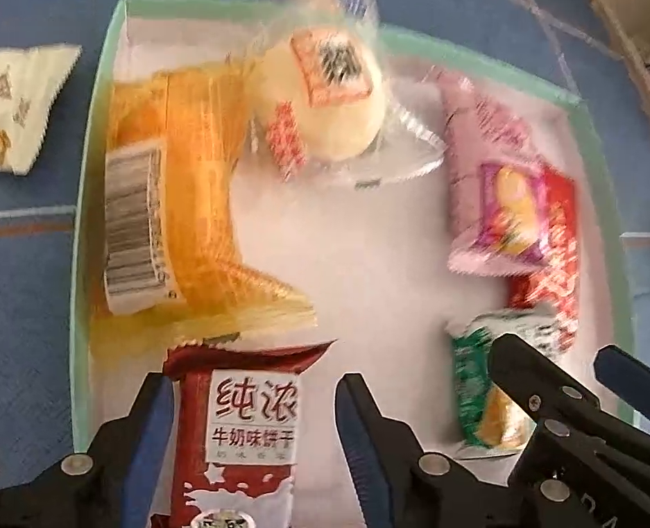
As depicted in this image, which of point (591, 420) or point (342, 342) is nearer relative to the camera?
point (591, 420)

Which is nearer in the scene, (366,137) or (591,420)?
(591,420)

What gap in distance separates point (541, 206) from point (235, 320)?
0.497 ft

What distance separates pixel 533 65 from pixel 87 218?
0.328 meters

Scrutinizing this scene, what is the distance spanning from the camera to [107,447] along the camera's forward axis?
0.246 ft

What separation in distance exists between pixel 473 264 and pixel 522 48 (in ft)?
0.731

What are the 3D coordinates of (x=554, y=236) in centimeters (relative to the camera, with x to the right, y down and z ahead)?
(13.5, -1.7, 22.3)

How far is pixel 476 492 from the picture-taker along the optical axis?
0.233ft

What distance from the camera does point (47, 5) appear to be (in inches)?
6.23

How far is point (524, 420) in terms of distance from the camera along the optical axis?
166mm

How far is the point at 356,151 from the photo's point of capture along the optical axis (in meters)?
0.164

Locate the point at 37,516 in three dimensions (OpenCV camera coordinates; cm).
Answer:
(-4.8, 4.5, 5.3)

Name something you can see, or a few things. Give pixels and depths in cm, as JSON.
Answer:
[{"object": "orange packet", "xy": [170, 201], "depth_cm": 11.3}, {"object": "wrapped bun", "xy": [322, 104], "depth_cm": 15.0}, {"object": "green-rimmed white tray", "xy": [87, 186], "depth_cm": 12.4}, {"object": "brown milk-biscuit packet", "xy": [240, 444], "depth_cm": 12.7}]

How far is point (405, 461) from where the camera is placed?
0.271ft

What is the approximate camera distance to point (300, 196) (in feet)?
0.594

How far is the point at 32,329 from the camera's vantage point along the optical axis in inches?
5.16

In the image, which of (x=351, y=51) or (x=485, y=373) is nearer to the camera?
(x=351, y=51)

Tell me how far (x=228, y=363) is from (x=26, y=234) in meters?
0.097
